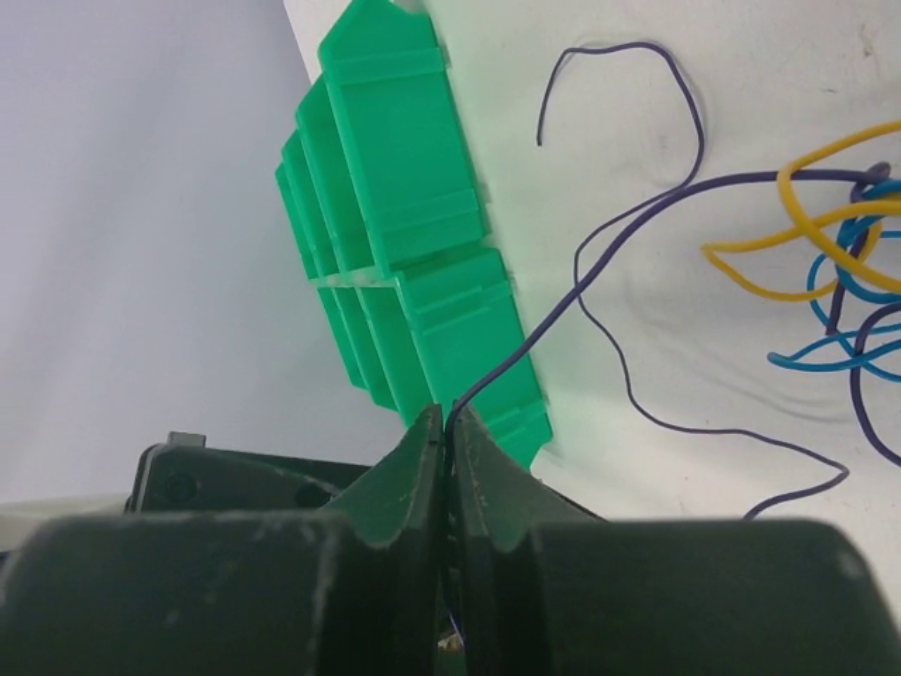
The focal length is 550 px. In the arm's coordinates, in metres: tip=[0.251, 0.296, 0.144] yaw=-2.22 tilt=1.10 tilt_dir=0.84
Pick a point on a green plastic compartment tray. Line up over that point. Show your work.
Green plastic compartment tray: pixel (376, 176)
Spot straight below the gripper: (788, 270)
Error right in the picture ≈ -0.210 m
Error up in the picture ≈ -0.049 m (measured in the arm's xy plane; from this camera angle, the point appears above the landing spot)
Picture right, in the arm's axes = (cos(yaw), sin(yaw)) = (cos(-2.22), sin(-2.22)) = (-0.605, -0.797)
Picture up, in the arm's axes = (-sin(yaw), cos(yaw)) = (0.797, -0.605)
Move = error right · picture right + error up · picture up = -0.210 · (-0.605, -0.797) + (-0.049) · (0.797, -0.605) = (0.088, 0.197) m
Target = tip + move = (0.251, 0.296) + (0.088, 0.197) = (0.339, 0.493) m
Length of the move = √(0.088² + 0.197²) = 0.216 m
Already lined up (within 0.02 m)? 0.216 ≥ 0.02, so no
